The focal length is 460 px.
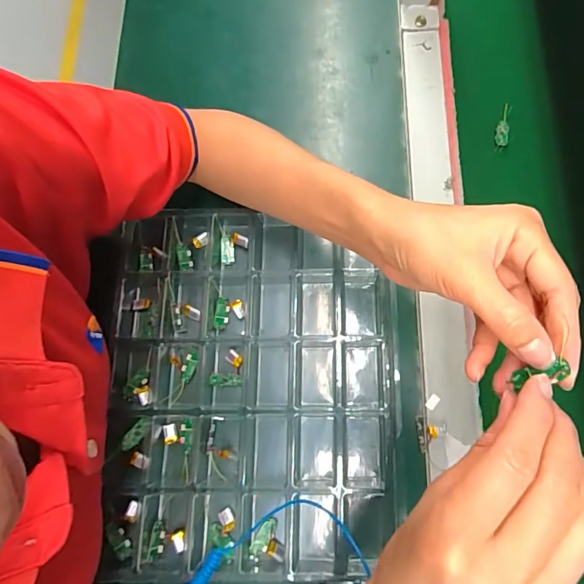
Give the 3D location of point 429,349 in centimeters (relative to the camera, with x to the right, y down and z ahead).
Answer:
(11.9, 4.9, 38.9)

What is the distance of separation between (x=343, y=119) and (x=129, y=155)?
219mm

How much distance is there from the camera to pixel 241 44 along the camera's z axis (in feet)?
1.545

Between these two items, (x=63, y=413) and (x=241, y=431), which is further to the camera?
(x=241, y=431)

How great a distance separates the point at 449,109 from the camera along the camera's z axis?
0.441 meters

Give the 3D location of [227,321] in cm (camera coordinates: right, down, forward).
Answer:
(-5.5, 2.5, 41.5)

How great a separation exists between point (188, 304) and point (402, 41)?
0.347 metres

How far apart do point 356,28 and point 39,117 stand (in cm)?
33.9

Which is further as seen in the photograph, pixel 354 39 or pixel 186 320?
pixel 354 39

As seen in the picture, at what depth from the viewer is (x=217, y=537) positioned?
0.374m

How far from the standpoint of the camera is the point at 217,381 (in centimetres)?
39.7

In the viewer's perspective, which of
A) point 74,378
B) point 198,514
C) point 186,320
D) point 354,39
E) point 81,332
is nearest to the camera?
point 74,378

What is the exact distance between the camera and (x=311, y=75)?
45.8 centimetres

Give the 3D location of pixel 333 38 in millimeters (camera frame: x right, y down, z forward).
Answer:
(44, -266, 469)

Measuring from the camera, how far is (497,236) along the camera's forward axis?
0.222m

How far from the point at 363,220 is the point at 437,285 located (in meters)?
0.058

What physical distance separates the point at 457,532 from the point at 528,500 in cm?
3.1

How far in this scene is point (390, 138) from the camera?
16.92 inches

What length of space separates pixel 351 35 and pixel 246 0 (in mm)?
122

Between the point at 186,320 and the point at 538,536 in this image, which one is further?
the point at 186,320

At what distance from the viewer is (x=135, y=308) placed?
0.426m

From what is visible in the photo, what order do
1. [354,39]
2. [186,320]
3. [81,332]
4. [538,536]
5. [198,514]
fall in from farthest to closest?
[354,39] → [186,320] → [198,514] → [81,332] → [538,536]

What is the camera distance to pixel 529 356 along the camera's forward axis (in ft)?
0.701
